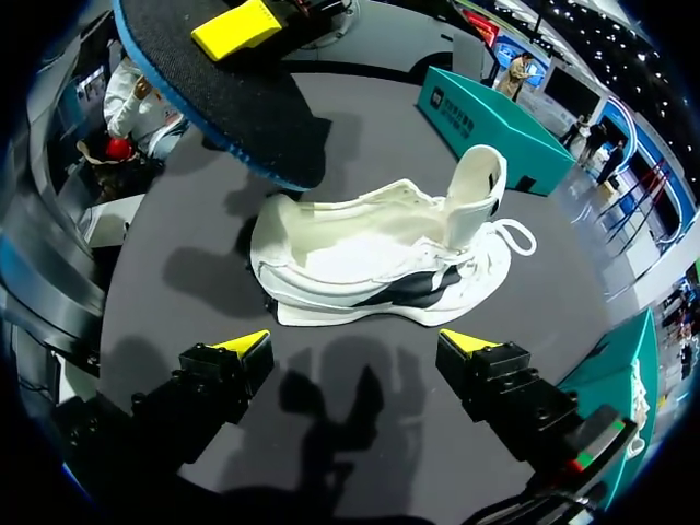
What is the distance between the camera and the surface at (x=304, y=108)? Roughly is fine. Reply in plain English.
The depth is 0.13m.

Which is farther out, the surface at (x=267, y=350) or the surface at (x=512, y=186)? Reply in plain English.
Looks like the surface at (x=512, y=186).

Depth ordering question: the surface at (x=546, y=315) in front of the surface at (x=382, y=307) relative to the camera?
No.

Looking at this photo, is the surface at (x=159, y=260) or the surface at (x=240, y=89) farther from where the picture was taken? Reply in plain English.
The surface at (x=159, y=260) is further.

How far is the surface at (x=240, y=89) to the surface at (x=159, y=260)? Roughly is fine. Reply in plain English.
The distance is about 0.27m.

